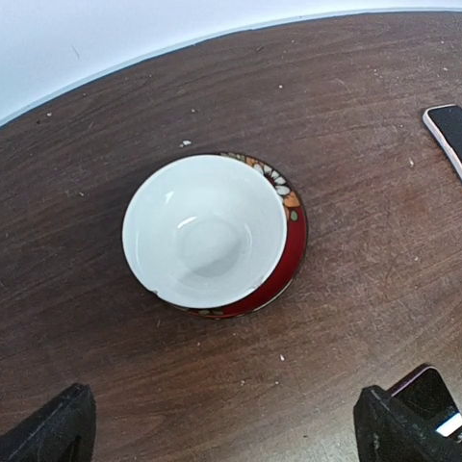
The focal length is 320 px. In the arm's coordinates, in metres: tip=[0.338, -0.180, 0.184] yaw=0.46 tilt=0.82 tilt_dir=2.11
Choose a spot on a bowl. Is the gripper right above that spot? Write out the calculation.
Bowl: pixel (204, 231)
Going straight down, the gripper lands at: (241, 384)
Error right in the image ≈ -0.030 m
Error up in the image ≈ 0.125 m
Image right, in the arm's axes = (cos(yaw), sin(yaw)) = (cos(0.46), sin(0.46)) = (0.896, 0.444)
Image up, in the arm's axes = (-sin(yaw), cos(yaw)) = (-0.444, 0.896)
Move = error right * image right + error up * image up = -0.030 * (0.896, 0.444) + 0.125 * (-0.444, 0.896) = (-0.082, 0.099) m
Goal = tip + move = (0.338, -0.180) + (-0.082, 0.099) = (0.256, -0.081) m
Length of the move = sqrt((-0.082)^2 + 0.099^2) = 0.129 m
Lined up (within 0.02 m)? 0.129 >= 0.02, so no
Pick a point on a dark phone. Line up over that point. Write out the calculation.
Dark phone: pixel (422, 390)
Going straight down, the gripper lands at: (241, 384)
Error right in the image ≈ 0.162 m
Error up in the image ≈ -0.019 m
Image right, in the arm's axes = (cos(yaw), sin(yaw)) = (cos(0.46), sin(0.46)) = (0.896, 0.444)
Image up, in the arm's axes = (-sin(yaw), cos(yaw)) = (-0.444, 0.896)
Move = error right * image right + error up * image up = 0.162 * (0.896, 0.444) + (-0.019) * (-0.444, 0.896) = (0.154, 0.055) m
Goal = tip + move = (0.338, -0.180) + (0.154, 0.055) = (0.492, -0.125) m
Length of the move = sqrt(0.154^2 + 0.055^2) = 0.164 m
Lined up already (within 0.02 m)? 0.164 >= 0.02, so no
